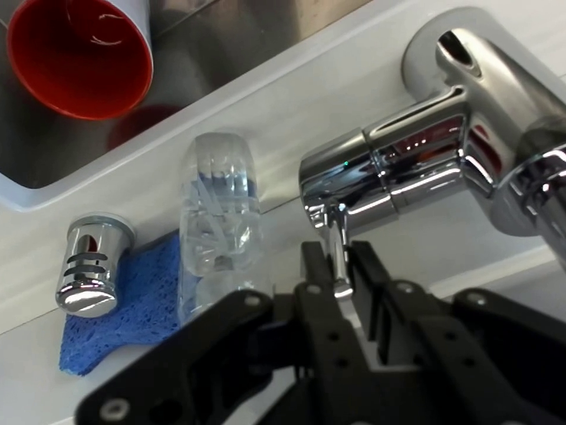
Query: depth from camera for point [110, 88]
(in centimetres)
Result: 30.7
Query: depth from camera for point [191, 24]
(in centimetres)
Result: 36.3
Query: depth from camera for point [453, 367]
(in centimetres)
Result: 8.9
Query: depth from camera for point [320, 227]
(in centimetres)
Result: 19.9
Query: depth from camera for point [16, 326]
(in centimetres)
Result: 36.2
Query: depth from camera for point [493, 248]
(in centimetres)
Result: 22.4
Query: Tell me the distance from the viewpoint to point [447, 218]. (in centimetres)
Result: 24.3
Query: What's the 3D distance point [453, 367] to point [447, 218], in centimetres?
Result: 16.6
